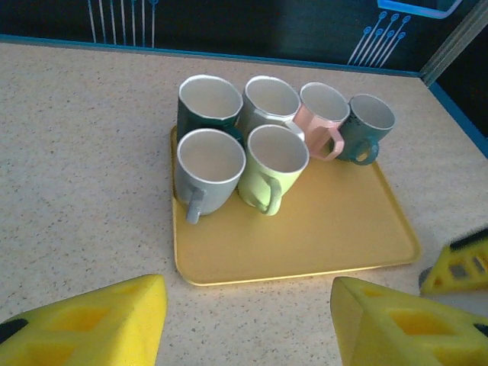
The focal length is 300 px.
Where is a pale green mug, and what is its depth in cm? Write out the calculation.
Pixel: (277, 152)
Edge pixels: (245, 201), (290, 130)
Span in pixels = √((290 - 245)² + (201 - 130)²) = 84 px
Physical span ≈ 11.6 cm
Distance = focal length · physical span / span in pixels = 300 · 11.6 / 84 = 41.4 cm
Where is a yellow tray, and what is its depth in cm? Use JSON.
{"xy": [339, 221], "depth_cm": 46.6}
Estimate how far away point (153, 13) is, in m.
0.57
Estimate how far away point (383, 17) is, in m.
0.70
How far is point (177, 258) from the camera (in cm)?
36.7
